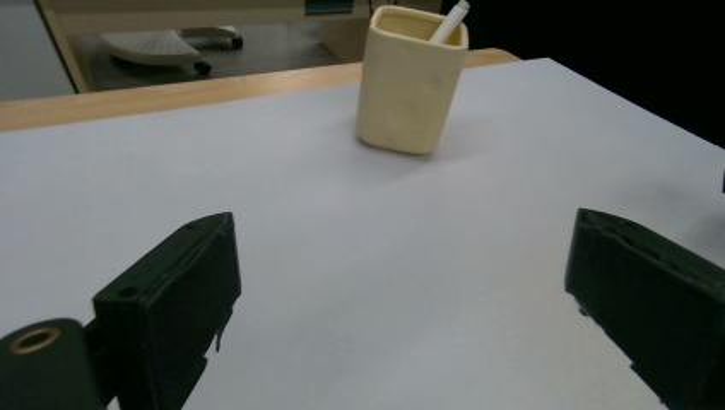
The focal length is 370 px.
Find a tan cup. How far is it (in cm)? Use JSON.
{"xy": [411, 67], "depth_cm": 29.7}
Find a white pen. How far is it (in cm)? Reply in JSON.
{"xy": [453, 23], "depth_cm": 33.1}
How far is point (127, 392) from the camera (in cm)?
6.1
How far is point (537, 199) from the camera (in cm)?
34.3
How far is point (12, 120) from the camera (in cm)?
34.7
